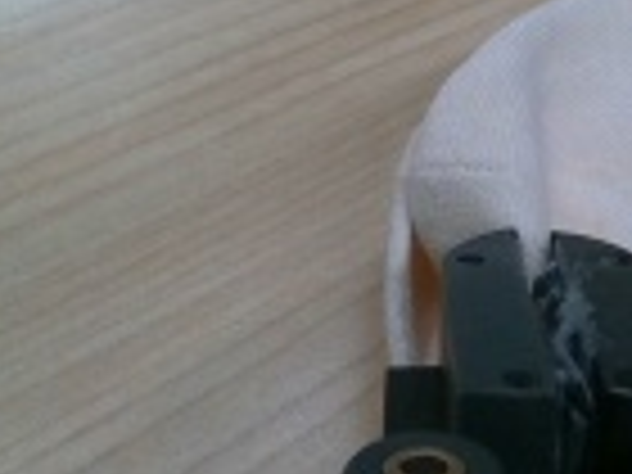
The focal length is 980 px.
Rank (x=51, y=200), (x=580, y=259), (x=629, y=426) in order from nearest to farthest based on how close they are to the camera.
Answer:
(x=629, y=426)
(x=580, y=259)
(x=51, y=200)

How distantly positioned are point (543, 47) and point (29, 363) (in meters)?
0.077

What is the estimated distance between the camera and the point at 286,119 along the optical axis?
0.143m

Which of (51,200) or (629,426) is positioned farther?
(51,200)

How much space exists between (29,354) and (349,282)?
40 mm

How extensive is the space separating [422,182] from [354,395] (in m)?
0.028

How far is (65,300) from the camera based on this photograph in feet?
0.411

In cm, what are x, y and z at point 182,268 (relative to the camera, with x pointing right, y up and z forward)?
(-1.7, -0.4, 12.9)

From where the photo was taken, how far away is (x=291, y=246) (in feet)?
0.431

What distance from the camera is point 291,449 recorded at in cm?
11.5

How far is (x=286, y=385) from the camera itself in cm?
12.0

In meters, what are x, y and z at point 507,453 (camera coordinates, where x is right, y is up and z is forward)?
(0.016, -0.018, 0.078)

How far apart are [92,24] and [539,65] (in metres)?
0.066

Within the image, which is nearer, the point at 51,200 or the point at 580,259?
the point at 580,259

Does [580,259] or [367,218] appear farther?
[367,218]

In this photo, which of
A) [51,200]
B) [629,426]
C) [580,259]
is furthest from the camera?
[51,200]

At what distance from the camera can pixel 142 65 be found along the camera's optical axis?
0.148m

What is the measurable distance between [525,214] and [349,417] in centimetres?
3.3

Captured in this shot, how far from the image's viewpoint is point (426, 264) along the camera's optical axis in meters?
0.118

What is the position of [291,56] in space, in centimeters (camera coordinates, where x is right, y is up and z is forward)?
(-0.3, 2.7, 15.0)

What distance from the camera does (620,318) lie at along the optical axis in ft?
0.286

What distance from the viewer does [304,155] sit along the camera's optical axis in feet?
0.459
